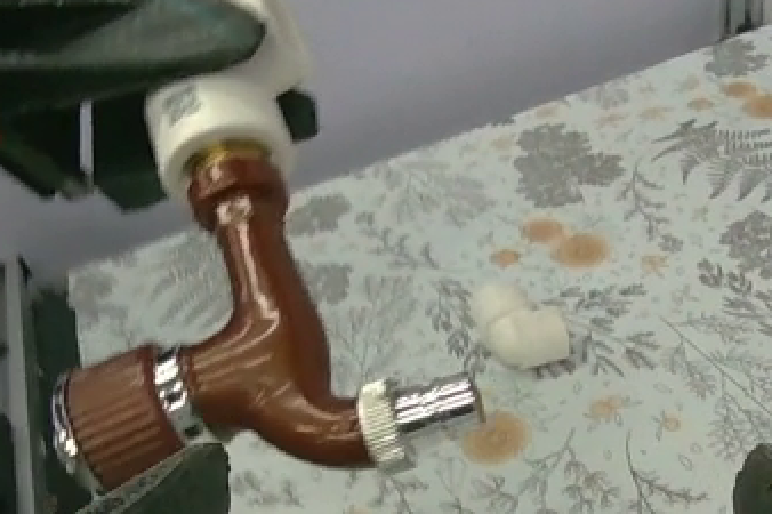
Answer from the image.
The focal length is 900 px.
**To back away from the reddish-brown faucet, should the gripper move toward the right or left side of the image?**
Right

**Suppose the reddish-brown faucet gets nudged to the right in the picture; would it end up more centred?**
Yes

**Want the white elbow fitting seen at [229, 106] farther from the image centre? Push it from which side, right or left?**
Right

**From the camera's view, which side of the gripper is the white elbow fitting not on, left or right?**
Right

